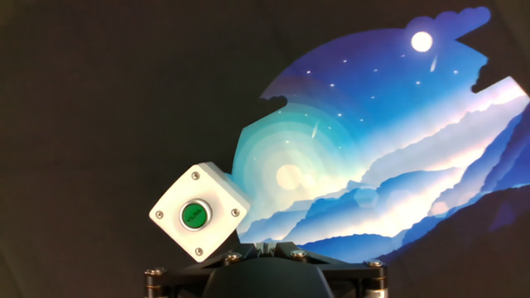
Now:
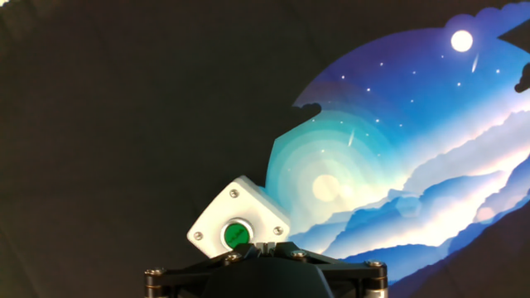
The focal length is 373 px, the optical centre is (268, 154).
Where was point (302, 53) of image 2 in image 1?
[271, 48]
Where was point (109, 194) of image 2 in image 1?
[82, 175]
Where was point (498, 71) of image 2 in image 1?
[455, 72]
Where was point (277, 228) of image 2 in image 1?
[234, 210]
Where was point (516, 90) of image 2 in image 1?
[472, 91]
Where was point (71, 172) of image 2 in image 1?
[47, 153]
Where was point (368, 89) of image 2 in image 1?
[332, 85]
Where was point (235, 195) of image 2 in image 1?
[196, 177]
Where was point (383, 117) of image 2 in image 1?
[345, 111]
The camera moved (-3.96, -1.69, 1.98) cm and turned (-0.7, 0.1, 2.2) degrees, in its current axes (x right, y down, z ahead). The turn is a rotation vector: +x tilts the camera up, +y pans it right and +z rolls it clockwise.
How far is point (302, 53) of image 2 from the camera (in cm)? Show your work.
Same point in image 1: (271, 48)
Lens distortion: small
With the camera's turn undone = (271, 48) rotated by (0.7, -0.1, -2.2) degrees = (266, 43)
Parallax in x = 266 − 302 = -36 px
Pixels from centre = 266 − 268 = -2 px
Depth = (focal length × move right − pixels from centre × move ahead) ÷ parallax = (373 × (-3.96) − (-2) × 1.98) ÷ (-36) = (-1477.08 − (-3.96)) ÷ (-36) = -1473.12 ÷ (-36) = 40.9 cm
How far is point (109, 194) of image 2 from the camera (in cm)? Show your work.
Same point in image 1: (82, 175)
Lens distortion: small
With the camera's turn undone = (82, 175) rotated by (0.7, -0.1, -2.2) degrees = (82, 178)
Parallax in x = 82 − 109 = -27 px
Pixels from centre = 82 − 268 = -186 px
Depth = (focal length × move right − pixels from centre × move ahead) ÷ parallax = (373 × (-3.96) − (-186) × 1.98) ÷ (-27) = (-1477.08 − (-368.28)) ÷ (-27) = -1108.8 ÷ (-27) = 41.1 cm
